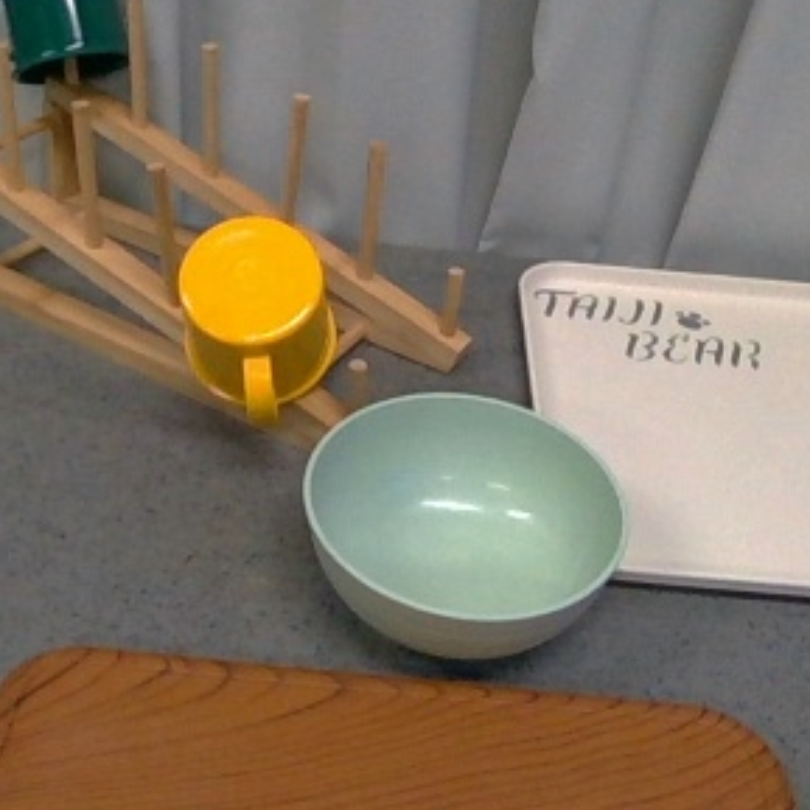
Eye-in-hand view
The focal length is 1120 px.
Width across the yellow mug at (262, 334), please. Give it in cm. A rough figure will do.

approx. 7 centimetres

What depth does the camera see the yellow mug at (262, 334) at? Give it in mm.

approx. 504 millimetres

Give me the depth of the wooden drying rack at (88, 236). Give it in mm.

approx. 606 millimetres

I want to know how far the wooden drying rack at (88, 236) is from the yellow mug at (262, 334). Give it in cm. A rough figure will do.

approx. 15 centimetres

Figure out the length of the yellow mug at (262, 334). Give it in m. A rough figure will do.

approx. 0.10 metres

